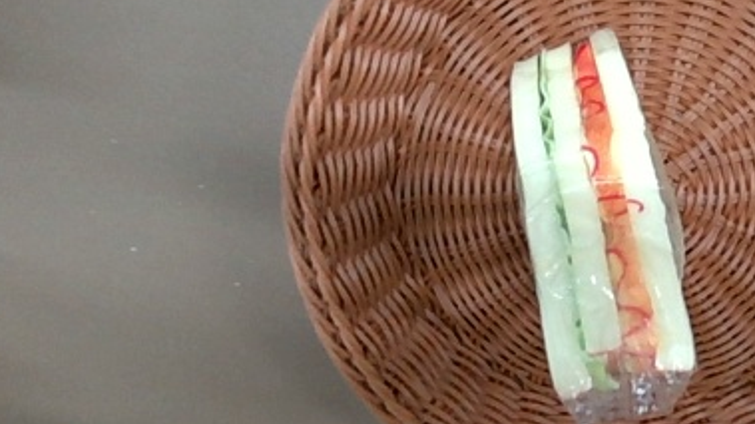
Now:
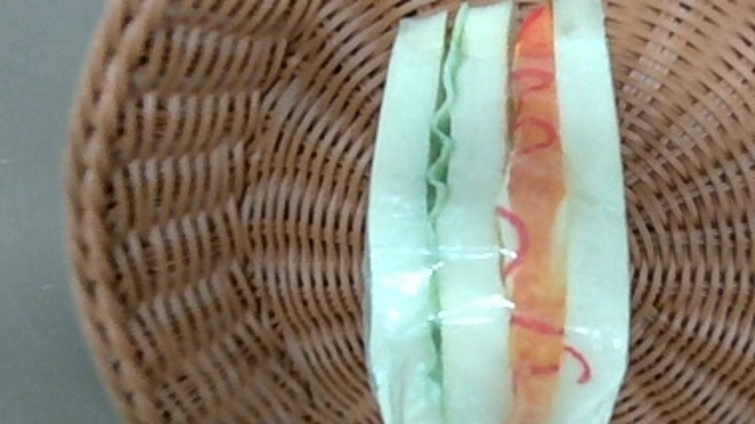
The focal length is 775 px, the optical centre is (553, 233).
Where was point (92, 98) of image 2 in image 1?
[302, 106]
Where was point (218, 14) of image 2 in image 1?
[382, 36]
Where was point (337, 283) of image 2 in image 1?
[476, 238]
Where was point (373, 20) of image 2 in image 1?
[485, 31]
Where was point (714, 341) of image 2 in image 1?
out of view
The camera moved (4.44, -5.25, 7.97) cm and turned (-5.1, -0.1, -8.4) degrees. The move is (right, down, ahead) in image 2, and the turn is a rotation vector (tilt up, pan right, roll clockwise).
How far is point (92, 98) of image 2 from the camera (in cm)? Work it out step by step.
Same point in image 1: (302, 106)
Lens distortion: small
Corrected for the turn = (302, 106) rotated by (5.1, 0.1, 8.4) degrees = (325, -2)
Shift in x = 325 - 92 = 233 px
Pixels from centre = 325 - 553 = -228 px
Depth = (focal length × move right - pixels from centre × move ahead) / shift = (775 × 4.44 - (-228) × 7.97) / 233 = (3441 - (-1817.16)) / 233 = 5258.16 / 233 = 22.6 cm
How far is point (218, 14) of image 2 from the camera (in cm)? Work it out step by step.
Same point in image 1: (382, 36)
Lens distortion: small
Corrected for the turn = (382, 36) rotated by (5.1, 0.1, 8.4) degrees = (415, -63)
Shift in x = 415 - 218 = 197 px
Pixels from centre = 415 - 553 = -138 px
Depth = (focal length × move right - pixels from centre × move ahead) / shift = (775 × 4.44 - (-138) × 7.97) / 197 = (3441 - (-1099.86)) / 197 = 4540.86 / 197 = 23.1 cm
